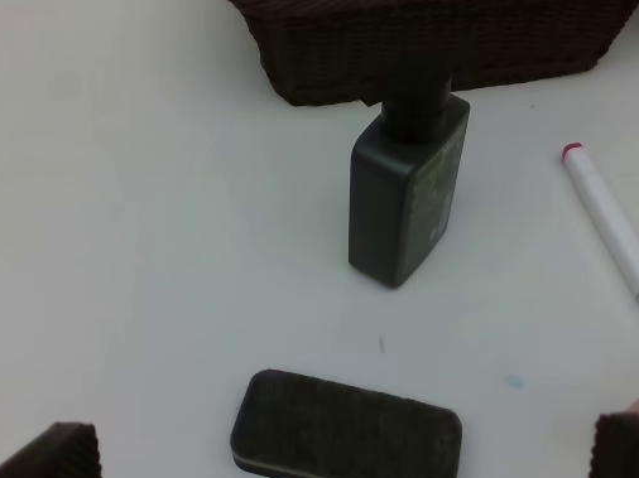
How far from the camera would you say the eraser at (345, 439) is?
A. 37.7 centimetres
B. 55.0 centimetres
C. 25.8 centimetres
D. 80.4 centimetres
A
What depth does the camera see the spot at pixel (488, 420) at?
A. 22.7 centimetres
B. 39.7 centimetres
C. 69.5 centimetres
B
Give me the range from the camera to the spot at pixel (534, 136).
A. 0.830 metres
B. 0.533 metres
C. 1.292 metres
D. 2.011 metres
B
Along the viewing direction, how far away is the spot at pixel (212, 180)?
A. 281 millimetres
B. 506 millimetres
B
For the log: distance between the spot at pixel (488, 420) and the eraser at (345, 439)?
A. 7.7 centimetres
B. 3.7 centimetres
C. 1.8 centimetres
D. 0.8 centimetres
A
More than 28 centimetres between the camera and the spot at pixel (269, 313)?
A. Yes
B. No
A
